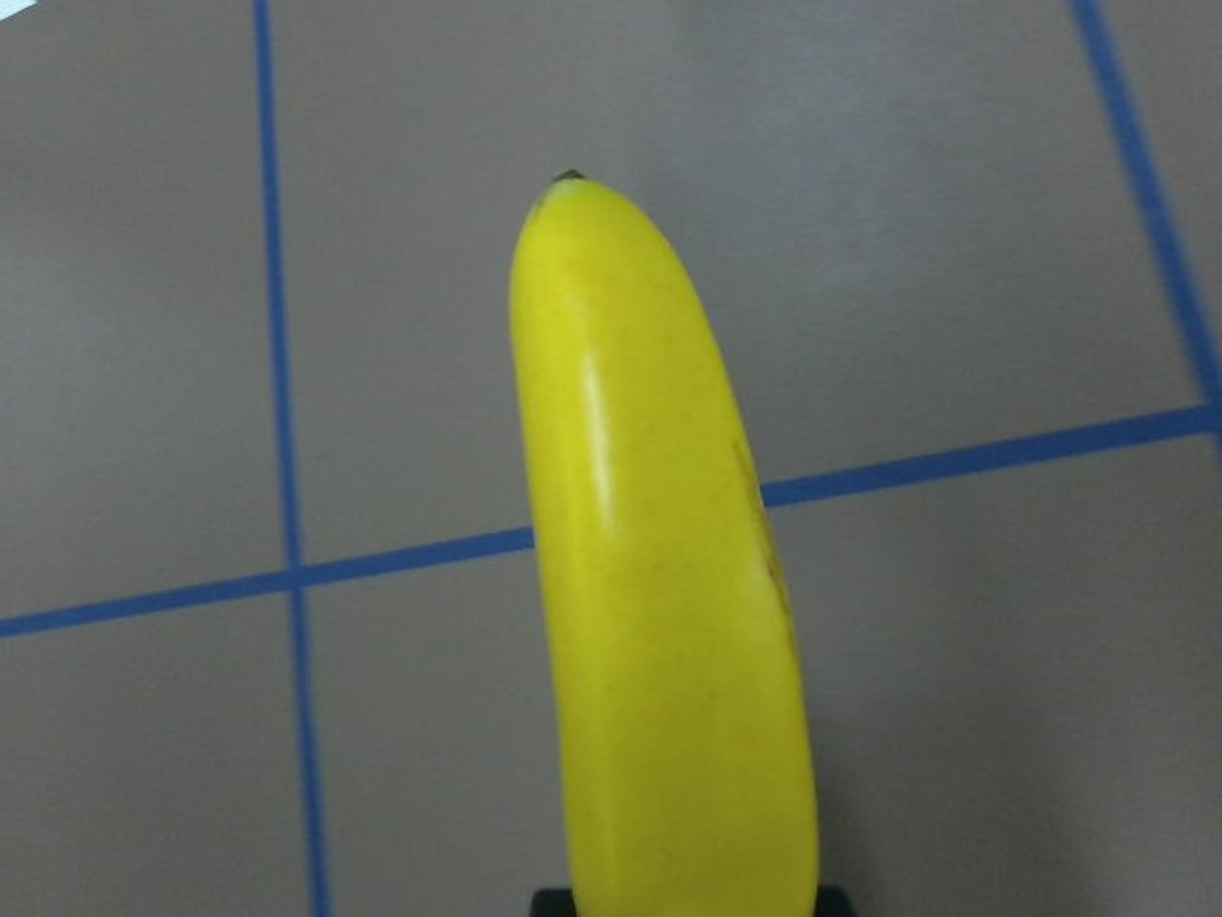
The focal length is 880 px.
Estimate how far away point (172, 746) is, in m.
0.44
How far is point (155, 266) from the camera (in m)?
0.50
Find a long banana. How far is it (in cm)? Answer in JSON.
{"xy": [684, 746], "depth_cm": 12.1}
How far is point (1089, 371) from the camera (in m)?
0.34
